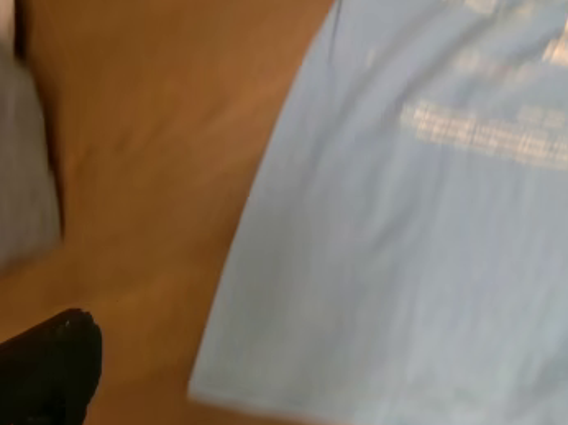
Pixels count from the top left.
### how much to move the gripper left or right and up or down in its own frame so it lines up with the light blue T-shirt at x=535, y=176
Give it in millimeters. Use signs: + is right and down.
155, 149

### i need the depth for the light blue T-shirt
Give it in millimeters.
460

